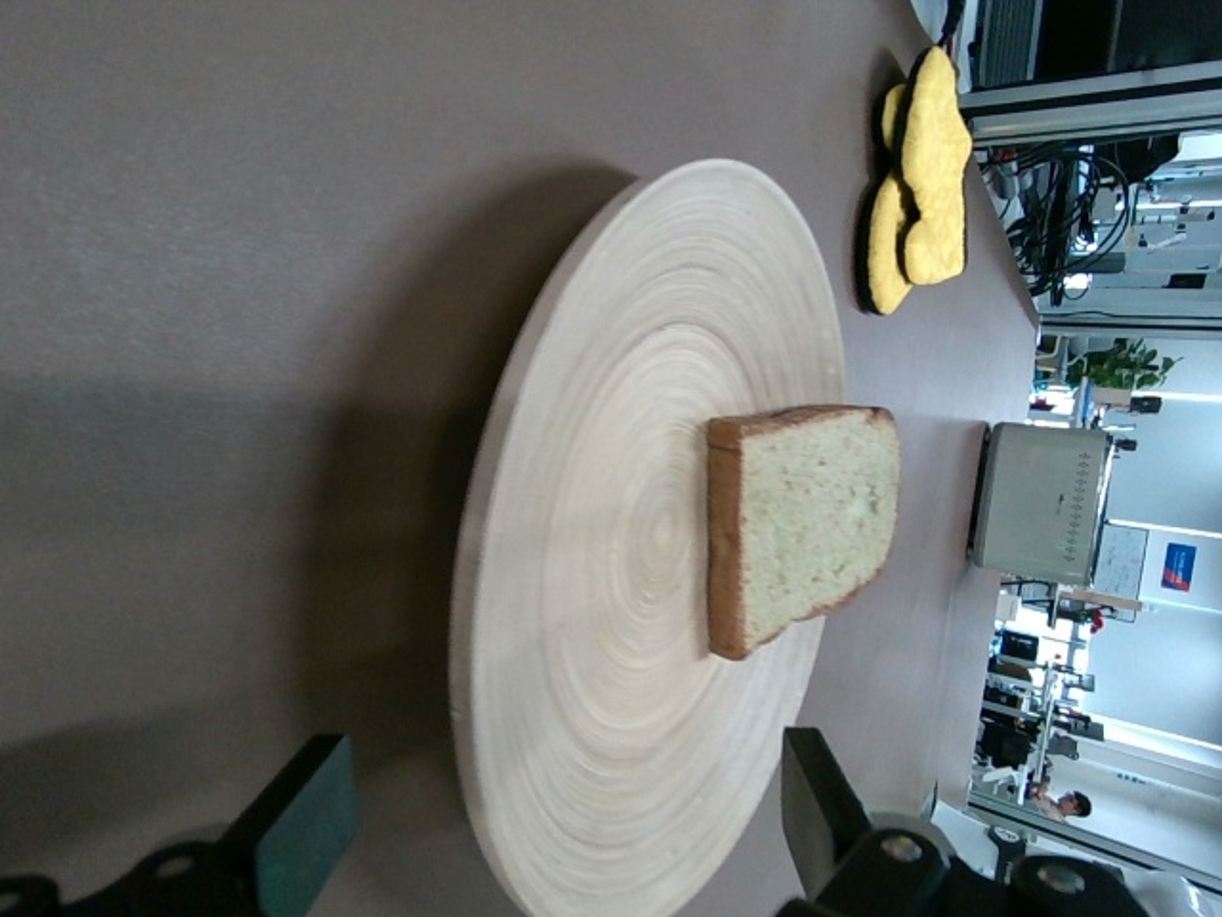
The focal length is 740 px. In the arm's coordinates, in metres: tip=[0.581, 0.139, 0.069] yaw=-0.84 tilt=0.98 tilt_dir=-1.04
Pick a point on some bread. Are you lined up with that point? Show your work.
Bread: at (804, 478)
Spot straight below the gripper: (466, 702)
Error right in the image ~ 0.234 m
Error up in the image ~ 0.001 m
Image right, in the arm's axes = (cos(yaw), sin(yaw)) = (cos(-0.84), sin(-0.84)) = (0.667, -0.745)
Image up, in the arm's axes = (-sin(yaw), cos(yaw)) = (0.745, 0.667)
Move = error right * image right + error up * image up = 0.234 * (0.667, -0.745) + 0.001 * (0.745, 0.667) = (0.157, -0.174) m
New position = tip + move = (0.581, 0.139) + (0.157, -0.174) = (0.738, -0.035) m
Length of the move = sqrt(0.157**2 + (-0.174)**2) = 0.234 m
Lined up (within 0.02 m)? 0.234 >= 0.02, so no
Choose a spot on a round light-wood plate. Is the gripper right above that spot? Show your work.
Round light-wood plate: at (621, 749)
Spot straight below the gripper: (466, 702)
Error right in the image ~ 0.105 m
Error up in the image ~ -0.087 m
Image right, in the arm's axes = (cos(yaw), sin(yaw)) = (cos(-0.84), sin(-0.84)) = (0.667, -0.745)
Image up, in the arm's axes = (-sin(yaw), cos(yaw)) = (0.745, 0.667)
Move = error right * image right + error up * image up = 0.105 * (0.667, -0.745) + (-0.087) * (0.745, 0.667) = (0.005, -0.136) m
New position = tip + move = (0.581, 0.139) + (0.005, -0.136) = (0.586, 0.003) m
Length of the move = sqrt(0.005**2 + (-0.136)**2) = 0.136 m
Lined up (within 0.02 m)? 0.136 >= 0.02, so no
